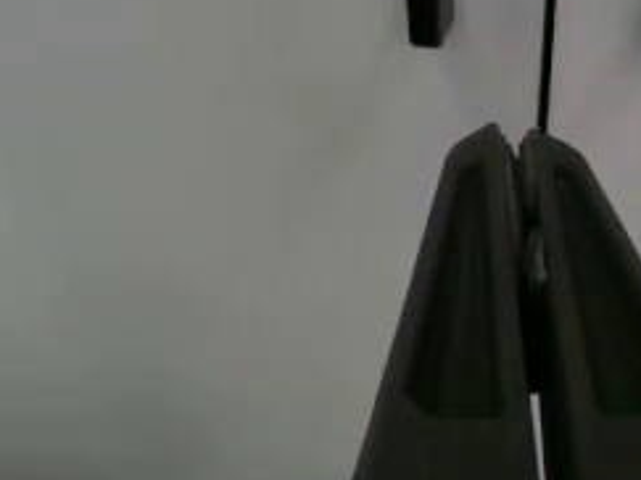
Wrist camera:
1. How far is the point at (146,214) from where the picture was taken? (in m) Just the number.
0.411
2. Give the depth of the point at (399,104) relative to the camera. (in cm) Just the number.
32.7
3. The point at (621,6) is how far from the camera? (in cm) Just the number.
26.5
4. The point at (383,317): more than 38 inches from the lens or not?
no
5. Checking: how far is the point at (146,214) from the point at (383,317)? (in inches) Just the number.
4.8
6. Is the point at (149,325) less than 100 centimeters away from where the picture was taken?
yes
